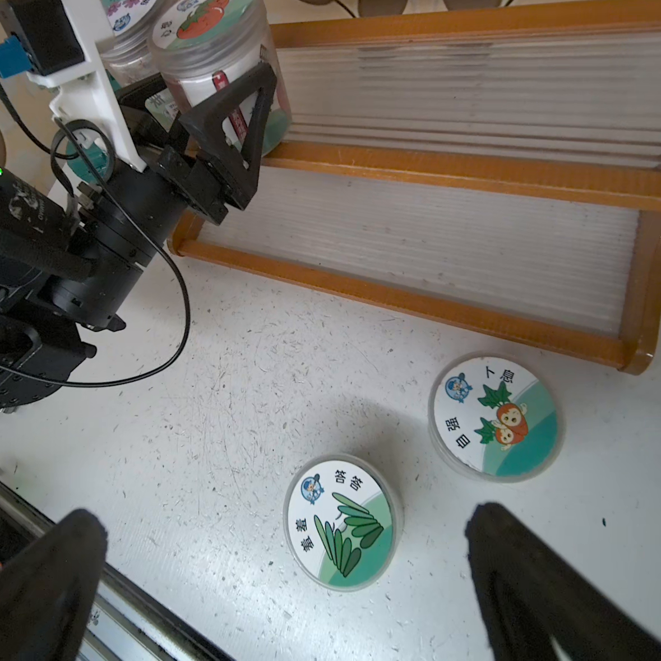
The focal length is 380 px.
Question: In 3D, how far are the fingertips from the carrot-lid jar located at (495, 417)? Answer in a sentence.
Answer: From the end effector fingertips to the carrot-lid jar located at (495, 417) it is 21.9 centimeters.

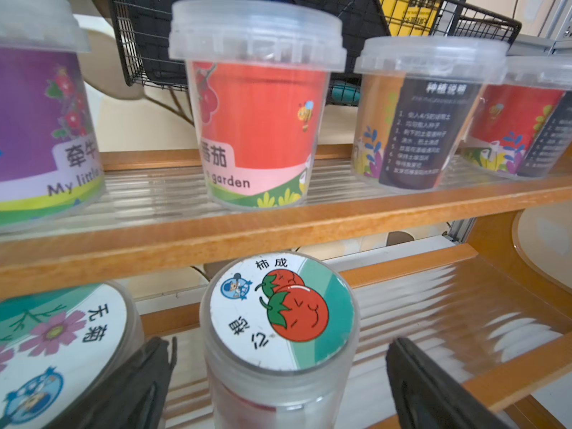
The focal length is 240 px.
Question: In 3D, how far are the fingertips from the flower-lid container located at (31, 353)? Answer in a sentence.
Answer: From the end effector fingertips to the flower-lid container located at (31, 353) it is 10.2 centimeters.

